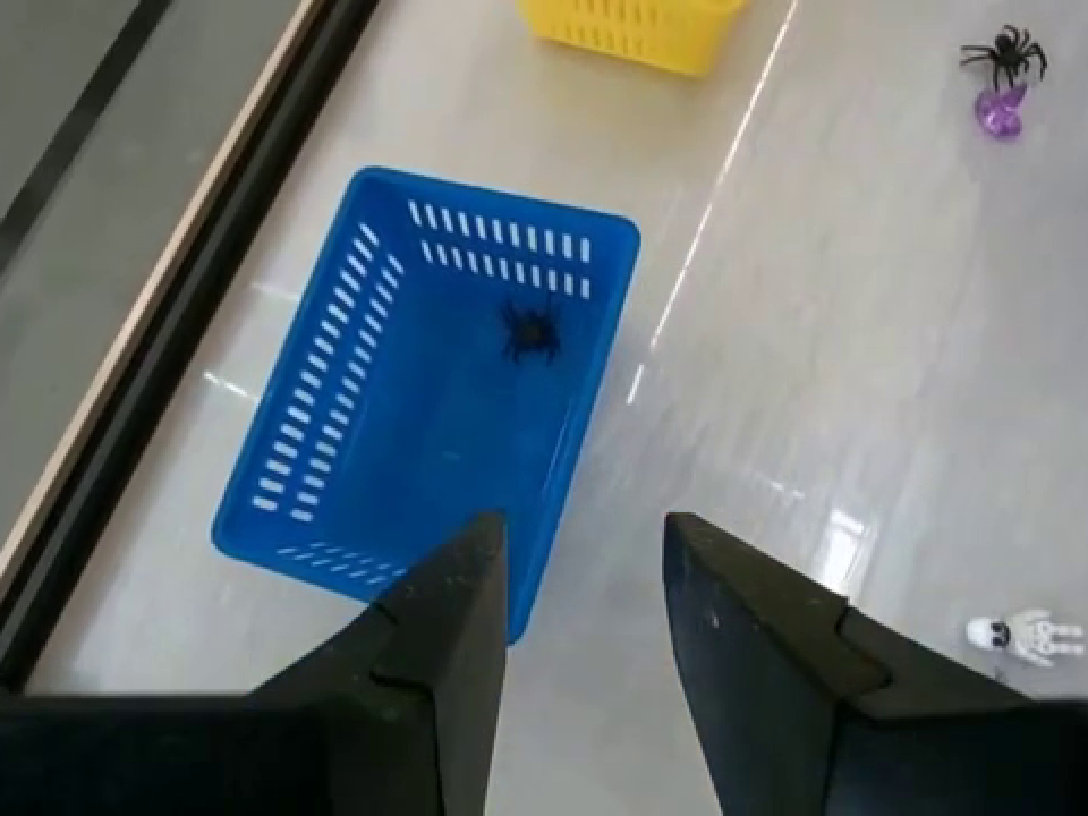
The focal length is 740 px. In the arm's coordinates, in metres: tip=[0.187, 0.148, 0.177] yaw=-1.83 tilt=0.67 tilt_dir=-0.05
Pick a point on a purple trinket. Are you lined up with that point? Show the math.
Purple trinket: pixel (996, 109)
Going straight down, the gripper lands at: (629, 607)
Offset right in the picture ≈ 0.167 m
Offset up in the picture ≈ 0.202 m
Picture right, in the arm's axes = (cos(yaw), sin(yaw)) = (cos(-1.83), sin(-1.83)) = (-0.256, -0.967)
Picture up, in the arm's axes = (-sin(yaw), cos(yaw)) = (0.967, -0.256)
Move = offset right × picture right + offset up × picture up = 0.167 × (-0.256, -0.967) + 0.202 × (0.967, -0.256) = (0.153, -0.213) m
New position = tip + move = (0.187, 0.148) + (0.153, -0.213) = (0.340, -0.065) m
Length of the move = √(0.153² + (-0.213)²) = 0.262 m
Lined up (within 0.02 m)? 0.262 ≥ 0.02, so no
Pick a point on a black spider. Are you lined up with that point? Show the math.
Black spider: pixel (1016, 48)
Going straight down, the gripper lands at: (629, 607)
Offset right in the picture ≈ 0.179 m
Offset up in the picture ≈ 0.233 m
Picture right, in the arm's axes = (cos(yaw), sin(yaw)) = (cos(-1.83), sin(-1.83)) = (-0.256, -0.967)
Picture up, in the arm's axes = (-sin(yaw), cos(yaw)) = (0.967, -0.256)
Move = offset right × picture right + offset up × picture up = 0.179 × (-0.256, -0.967) + 0.233 × (0.967, -0.256) = (0.179, -0.233) m
New position = tip + move = (0.187, 0.148) + (0.179, -0.233) = (0.366, -0.085) m
Length of the move = √(0.179² + (-0.233)²) = 0.294 m
Lined up (within 0.02 m)? 0.294 ≥ 0.02, so no
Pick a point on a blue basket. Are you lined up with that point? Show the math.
Blue basket: pixel (415, 431)
Going straight down, the gripper lands at: (629, 607)
Offset right in the picture ≈ -0.085 m
Offset up in the picture ≈ 0.072 m
Picture right, in the arm's axes = (cos(yaw), sin(yaw)) = (cos(-1.83), sin(-1.83)) = (-0.256, -0.967)
Picture up, in the arm's axes = (-sin(yaw), cos(yaw)) = (0.967, -0.256)
Move = offset right × picture right + offset up × picture up = -0.085 × (-0.256, -0.967) + 0.072 × (0.967, -0.256) = (0.091, 0.064) m
New position = tip + move = (0.187, 0.148) + (0.091, 0.064) = (0.278, 0.212) m
Length of the move = √(0.091² + 0.064²) = 0.111 m
Lined up (within 0.02 m)? 0.111 ≥ 0.02, so no
